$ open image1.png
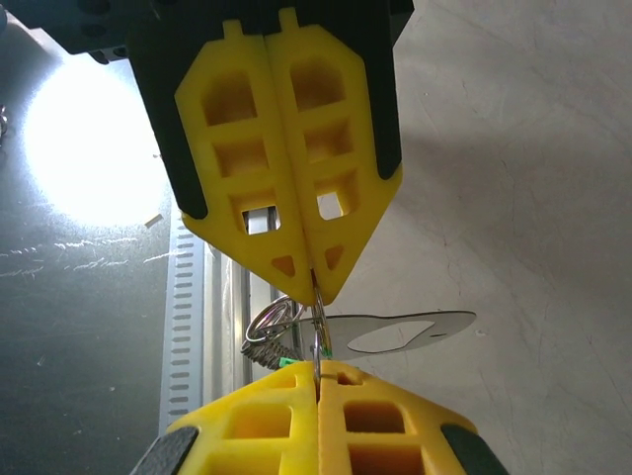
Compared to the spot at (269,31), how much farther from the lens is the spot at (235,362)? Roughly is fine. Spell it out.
twenty-nine centimetres
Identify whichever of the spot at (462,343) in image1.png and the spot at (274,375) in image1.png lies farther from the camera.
the spot at (462,343) in image1.png
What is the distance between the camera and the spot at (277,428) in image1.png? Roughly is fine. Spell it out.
seven centimetres
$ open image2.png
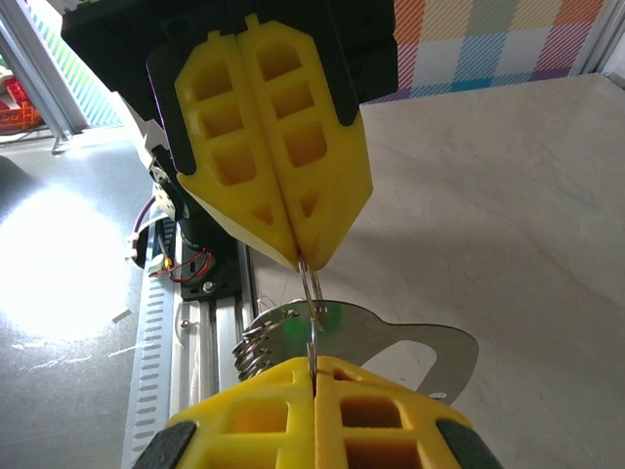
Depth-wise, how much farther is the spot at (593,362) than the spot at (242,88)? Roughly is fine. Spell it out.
twenty-eight centimetres
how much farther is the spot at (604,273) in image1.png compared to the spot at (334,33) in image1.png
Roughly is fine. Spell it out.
twenty-eight centimetres
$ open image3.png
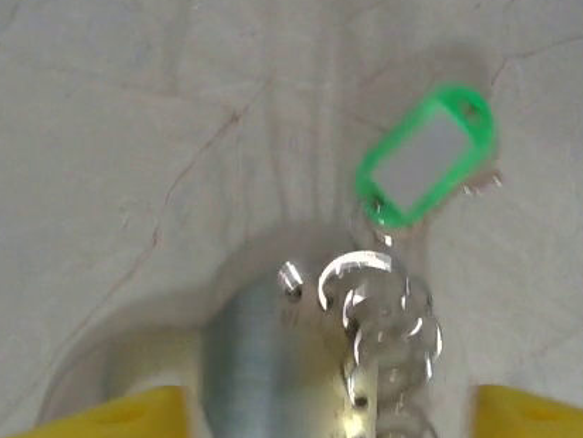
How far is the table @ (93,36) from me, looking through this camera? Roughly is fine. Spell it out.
fourteen centimetres
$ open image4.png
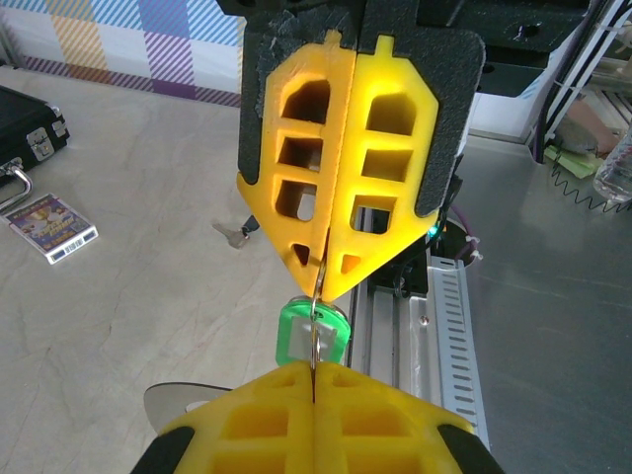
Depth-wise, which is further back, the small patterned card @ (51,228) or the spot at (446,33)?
the small patterned card @ (51,228)
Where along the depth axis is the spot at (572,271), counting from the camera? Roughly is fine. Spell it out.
fifty-one centimetres
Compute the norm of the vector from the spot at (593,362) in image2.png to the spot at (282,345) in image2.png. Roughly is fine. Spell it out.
forty centimetres
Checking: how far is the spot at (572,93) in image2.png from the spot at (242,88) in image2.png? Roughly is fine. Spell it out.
eighty-two centimetres
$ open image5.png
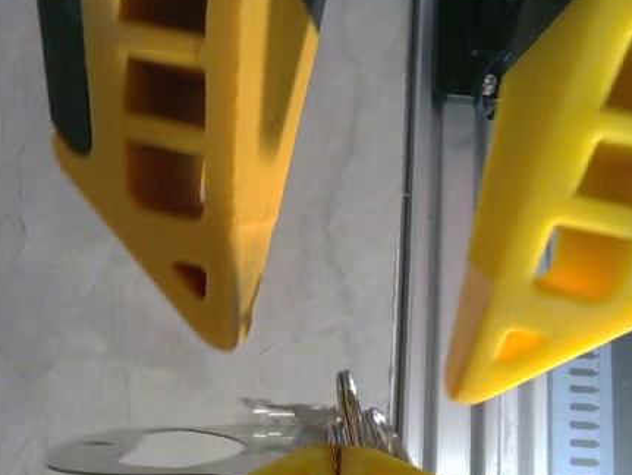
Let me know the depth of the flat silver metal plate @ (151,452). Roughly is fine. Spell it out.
thirty-three centimetres
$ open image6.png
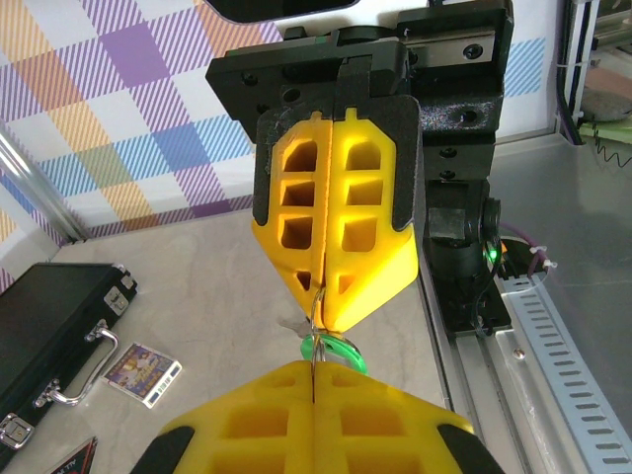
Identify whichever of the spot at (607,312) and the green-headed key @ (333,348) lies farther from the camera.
the spot at (607,312)
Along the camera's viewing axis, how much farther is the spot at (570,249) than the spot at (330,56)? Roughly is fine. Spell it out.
thirty-five centimetres
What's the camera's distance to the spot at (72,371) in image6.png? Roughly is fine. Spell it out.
fifty-two centimetres
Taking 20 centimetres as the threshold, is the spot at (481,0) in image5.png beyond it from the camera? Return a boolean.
true
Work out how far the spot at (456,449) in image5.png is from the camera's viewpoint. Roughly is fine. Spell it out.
thirty-four centimetres
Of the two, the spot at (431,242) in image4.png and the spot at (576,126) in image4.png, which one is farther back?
the spot at (576,126) in image4.png
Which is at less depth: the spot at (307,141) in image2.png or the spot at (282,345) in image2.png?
the spot at (307,141) in image2.png
